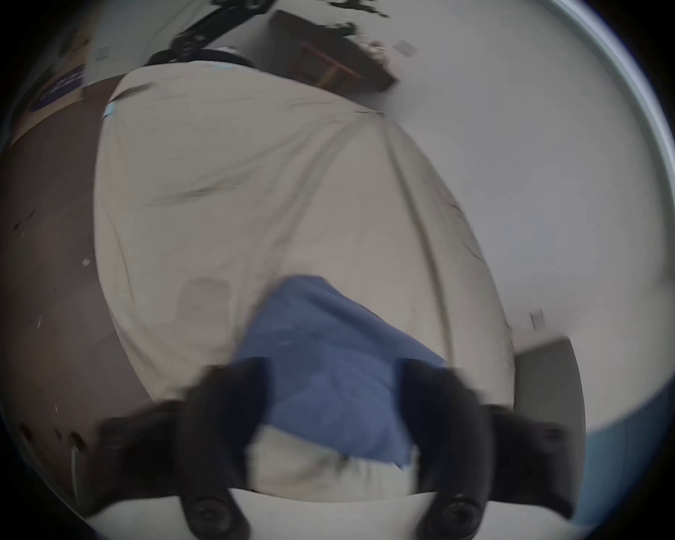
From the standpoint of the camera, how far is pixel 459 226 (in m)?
0.997

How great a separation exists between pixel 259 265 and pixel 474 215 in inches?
53.90

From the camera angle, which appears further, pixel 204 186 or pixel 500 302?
pixel 500 302

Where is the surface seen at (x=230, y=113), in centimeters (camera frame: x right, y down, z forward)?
(-19.7, -29.3, 27.5)

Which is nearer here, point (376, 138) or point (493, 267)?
point (376, 138)

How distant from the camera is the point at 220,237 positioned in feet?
0.678

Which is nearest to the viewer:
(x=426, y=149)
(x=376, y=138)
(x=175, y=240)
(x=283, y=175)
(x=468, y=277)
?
(x=175, y=240)

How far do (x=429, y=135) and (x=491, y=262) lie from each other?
949 mm

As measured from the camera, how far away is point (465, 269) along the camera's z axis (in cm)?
76.1

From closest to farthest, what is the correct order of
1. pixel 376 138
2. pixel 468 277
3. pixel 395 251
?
1. pixel 395 251
2. pixel 376 138
3. pixel 468 277

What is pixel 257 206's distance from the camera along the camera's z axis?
0.251 meters

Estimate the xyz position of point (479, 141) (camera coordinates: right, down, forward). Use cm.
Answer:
(87.1, -78.7, 90.3)

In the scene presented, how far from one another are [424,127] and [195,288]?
1499 mm

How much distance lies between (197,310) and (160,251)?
0.074 m

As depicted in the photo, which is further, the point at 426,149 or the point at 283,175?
the point at 426,149

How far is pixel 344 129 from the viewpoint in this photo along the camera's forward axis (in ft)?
1.726

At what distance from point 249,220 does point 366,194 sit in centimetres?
29.0

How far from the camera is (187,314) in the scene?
0.159 metres

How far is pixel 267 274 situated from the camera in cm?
23.0

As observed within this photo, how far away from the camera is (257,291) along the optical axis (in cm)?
21.4

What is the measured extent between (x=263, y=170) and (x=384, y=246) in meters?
0.264

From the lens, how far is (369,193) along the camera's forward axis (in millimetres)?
451

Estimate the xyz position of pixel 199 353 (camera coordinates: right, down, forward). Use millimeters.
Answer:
(-127, 77, 152)
